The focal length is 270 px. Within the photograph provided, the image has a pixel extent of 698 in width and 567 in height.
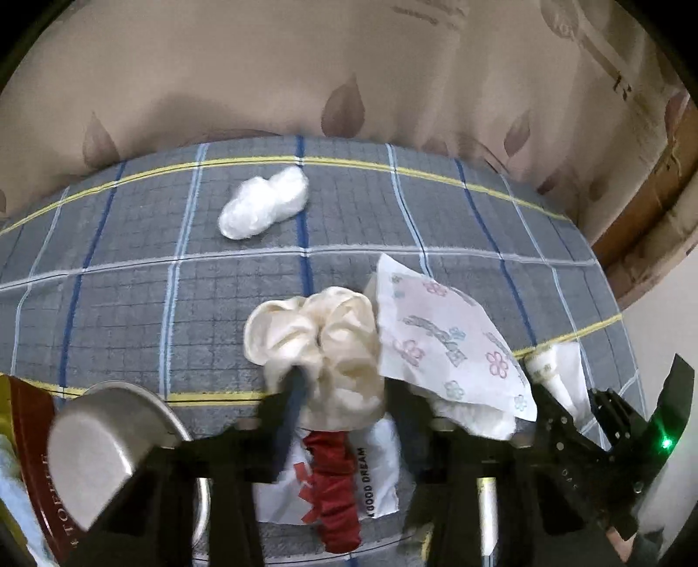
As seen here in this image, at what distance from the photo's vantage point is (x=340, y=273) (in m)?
0.201

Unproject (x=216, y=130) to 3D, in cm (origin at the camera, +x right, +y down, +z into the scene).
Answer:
(-13.5, -17.9, 21.7)

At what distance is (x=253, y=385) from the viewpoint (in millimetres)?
151

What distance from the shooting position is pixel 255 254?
0.638 ft

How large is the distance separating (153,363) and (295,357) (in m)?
0.111

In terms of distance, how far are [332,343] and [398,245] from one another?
0.140 metres

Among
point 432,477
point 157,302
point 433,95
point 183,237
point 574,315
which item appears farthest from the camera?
point 574,315

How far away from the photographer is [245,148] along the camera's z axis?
22.8cm

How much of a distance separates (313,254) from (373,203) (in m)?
0.086

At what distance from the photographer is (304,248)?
20.6 centimetres

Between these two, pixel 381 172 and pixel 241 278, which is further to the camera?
pixel 381 172

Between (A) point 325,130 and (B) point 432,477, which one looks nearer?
(B) point 432,477

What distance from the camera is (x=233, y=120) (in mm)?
214

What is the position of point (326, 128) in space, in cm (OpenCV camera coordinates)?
(-2.0, -19.3, 25.6)

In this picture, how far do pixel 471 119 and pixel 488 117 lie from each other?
28 millimetres

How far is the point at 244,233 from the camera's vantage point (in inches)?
7.35

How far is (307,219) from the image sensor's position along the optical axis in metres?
0.219

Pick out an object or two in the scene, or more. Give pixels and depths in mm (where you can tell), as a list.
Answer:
- red scrunchie (333,493): 111 mm
- white packet (375,479): 118 mm
- white fluffy wad (261,203): 183 mm
- gold-red tin (25,436)
- cream scrunchie (323,344): 117 mm
- floral tissue pack (440,340): 103 mm
